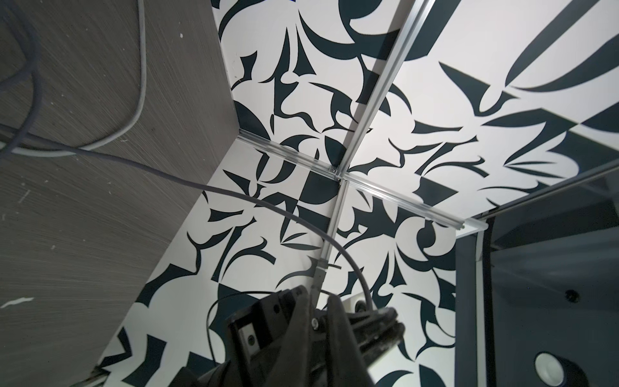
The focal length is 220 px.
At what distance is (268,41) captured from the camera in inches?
20.92

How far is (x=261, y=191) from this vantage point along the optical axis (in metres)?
0.809

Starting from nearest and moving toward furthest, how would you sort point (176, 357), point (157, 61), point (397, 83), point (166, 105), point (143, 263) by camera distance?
point (157, 61) < point (166, 105) < point (397, 83) < point (143, 263) < point (176, 357)

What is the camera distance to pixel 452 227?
867mm

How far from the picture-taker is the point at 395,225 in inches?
32.79

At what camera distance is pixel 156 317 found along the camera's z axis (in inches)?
24.14

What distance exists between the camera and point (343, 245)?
772 mm

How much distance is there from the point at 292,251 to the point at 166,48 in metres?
0.595

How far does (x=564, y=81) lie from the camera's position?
396mm

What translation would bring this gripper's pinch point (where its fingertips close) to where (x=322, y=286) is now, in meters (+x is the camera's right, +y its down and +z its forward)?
(0.023, 0.255, 0.610)

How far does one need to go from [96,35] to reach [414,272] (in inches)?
36.75

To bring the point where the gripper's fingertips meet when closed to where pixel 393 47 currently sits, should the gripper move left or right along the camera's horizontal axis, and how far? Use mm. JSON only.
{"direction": "right", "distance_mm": 154}

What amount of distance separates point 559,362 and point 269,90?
2.022 m

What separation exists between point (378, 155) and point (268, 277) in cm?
51.9

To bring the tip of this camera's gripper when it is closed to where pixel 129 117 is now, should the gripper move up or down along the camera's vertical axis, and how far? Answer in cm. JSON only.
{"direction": "up", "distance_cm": 16.1}

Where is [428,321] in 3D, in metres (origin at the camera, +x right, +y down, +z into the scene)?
(0.373, 0.415, 0.711)

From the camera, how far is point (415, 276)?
76.5 cm

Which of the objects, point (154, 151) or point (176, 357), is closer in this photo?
point (154, 151)

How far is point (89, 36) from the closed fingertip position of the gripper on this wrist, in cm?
41.3

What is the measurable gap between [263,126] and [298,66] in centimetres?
29.6

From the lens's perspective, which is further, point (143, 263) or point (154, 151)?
point (143, 263)

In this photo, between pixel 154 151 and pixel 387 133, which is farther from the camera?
pixel 387 133

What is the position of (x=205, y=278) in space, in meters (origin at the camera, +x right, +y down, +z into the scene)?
(-0.339, 0.267, 0.670)

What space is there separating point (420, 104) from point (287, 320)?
53.7 cm

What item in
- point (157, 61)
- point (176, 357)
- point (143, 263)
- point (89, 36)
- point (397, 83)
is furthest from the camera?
point (176, 357)

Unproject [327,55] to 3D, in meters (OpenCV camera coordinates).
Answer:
(0.030, -0.290, 0.512)

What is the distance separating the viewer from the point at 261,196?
2.627ft
